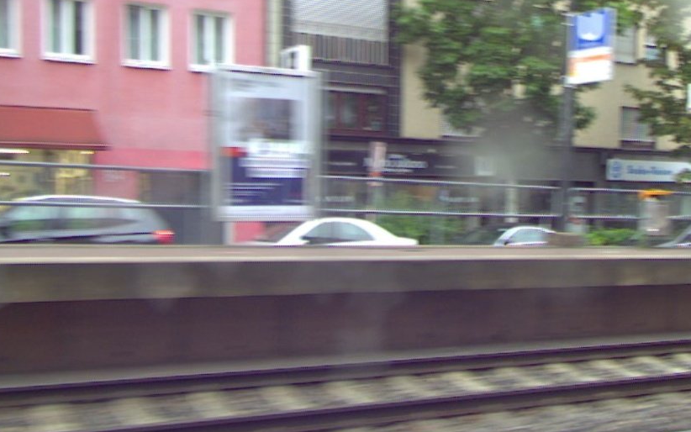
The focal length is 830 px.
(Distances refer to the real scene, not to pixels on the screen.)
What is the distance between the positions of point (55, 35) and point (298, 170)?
11423 mm

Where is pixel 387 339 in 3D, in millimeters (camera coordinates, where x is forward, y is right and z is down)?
(9740, 505, 1396)

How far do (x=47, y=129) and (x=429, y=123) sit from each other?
10794 millimetres

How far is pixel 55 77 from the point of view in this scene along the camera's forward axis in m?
19.2

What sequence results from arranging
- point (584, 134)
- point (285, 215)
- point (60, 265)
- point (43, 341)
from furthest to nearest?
point (584, 134), point (285, 215), point (43, 341), point (60, 265)

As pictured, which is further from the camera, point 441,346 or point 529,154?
point 529,154

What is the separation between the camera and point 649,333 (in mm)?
11245

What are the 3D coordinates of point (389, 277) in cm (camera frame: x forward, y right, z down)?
(888, 47, 64)

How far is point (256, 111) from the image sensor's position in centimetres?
1042

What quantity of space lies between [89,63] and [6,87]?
1.95m

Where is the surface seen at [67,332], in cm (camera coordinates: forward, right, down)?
(805, -270, 110)

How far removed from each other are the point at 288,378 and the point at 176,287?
4.47 feet

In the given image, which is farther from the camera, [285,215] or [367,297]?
[285,215]

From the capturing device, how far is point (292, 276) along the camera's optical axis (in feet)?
27.7

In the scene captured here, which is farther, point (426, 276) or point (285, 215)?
point (285, 215)

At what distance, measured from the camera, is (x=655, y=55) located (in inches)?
991

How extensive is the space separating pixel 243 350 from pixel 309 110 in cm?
332

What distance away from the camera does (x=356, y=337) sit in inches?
373

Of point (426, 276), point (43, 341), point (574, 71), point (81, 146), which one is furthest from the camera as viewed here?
point (81, 146)

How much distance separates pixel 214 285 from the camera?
7.97 metres

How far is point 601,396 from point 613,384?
0.33 metres

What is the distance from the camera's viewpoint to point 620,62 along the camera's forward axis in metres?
27.5

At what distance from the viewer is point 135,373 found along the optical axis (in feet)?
26.4
